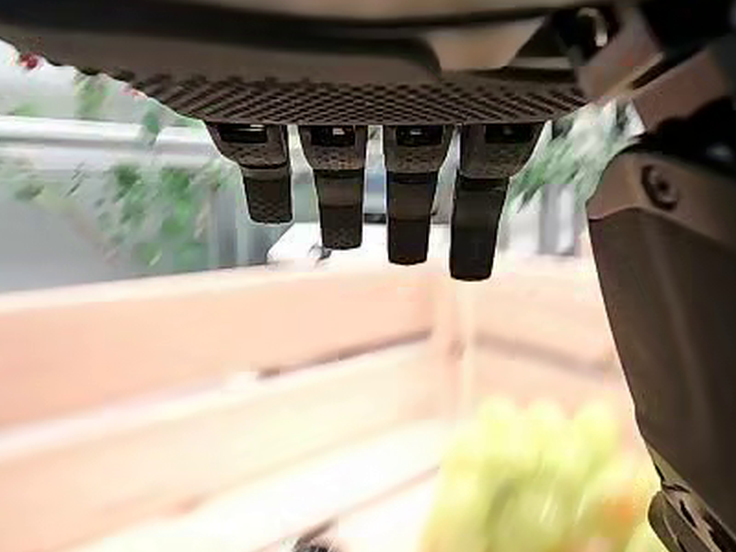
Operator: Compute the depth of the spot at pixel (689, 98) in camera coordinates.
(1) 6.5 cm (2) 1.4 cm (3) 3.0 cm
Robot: 1
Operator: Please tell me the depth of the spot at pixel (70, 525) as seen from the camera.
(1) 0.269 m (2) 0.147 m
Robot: 1
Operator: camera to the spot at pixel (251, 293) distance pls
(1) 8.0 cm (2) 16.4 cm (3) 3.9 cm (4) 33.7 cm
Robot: 4
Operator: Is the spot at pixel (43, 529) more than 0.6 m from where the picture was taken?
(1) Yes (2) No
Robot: 2
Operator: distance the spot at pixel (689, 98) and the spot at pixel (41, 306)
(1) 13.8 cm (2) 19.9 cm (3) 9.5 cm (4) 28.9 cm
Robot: 4
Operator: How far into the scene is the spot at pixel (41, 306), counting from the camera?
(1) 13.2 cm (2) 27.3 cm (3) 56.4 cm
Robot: 2
